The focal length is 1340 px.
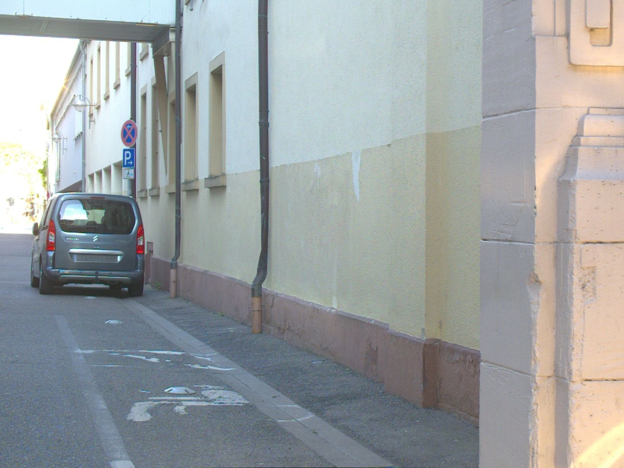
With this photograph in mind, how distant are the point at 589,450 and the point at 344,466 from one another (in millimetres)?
3708

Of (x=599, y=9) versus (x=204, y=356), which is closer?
(x=599, y=9)

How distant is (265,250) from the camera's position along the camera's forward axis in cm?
1525

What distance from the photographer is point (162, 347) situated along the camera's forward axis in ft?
43.7

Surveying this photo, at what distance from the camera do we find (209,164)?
1995cm

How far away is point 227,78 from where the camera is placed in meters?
18.6

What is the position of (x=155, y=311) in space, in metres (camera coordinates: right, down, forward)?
(-2.33, 1.14, 19.81)

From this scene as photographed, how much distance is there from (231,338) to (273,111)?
246 cm

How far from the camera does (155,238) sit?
75.8 ft

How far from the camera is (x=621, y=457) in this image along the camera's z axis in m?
3.34

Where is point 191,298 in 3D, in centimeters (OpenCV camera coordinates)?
(-196, 104, 2175)

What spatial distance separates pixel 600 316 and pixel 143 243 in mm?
19951

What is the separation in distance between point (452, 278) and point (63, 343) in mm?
6078

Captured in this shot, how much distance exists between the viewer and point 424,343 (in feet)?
28.6

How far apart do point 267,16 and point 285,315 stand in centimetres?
353

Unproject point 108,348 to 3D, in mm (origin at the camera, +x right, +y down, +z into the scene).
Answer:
(-1986, 1107, 13027)

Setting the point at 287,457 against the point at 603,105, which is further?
the point at 287,457

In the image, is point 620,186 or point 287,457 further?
point 287,457

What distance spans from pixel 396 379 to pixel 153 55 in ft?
67.6

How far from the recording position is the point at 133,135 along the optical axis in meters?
34.2

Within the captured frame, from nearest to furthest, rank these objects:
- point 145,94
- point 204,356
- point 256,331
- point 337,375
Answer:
1. point 337,375
2. point 204,356
3. point 256,331
4. point 145,94

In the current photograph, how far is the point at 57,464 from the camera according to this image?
686 centimetres

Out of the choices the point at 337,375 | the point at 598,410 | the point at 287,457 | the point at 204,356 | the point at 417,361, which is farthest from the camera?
the point at 204,356
